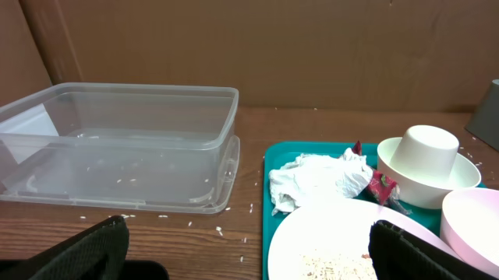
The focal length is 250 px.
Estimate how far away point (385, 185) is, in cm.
31.5
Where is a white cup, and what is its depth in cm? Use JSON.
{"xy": [423, 158], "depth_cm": 30.8}
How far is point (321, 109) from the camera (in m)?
0.602
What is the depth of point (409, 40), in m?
0.520
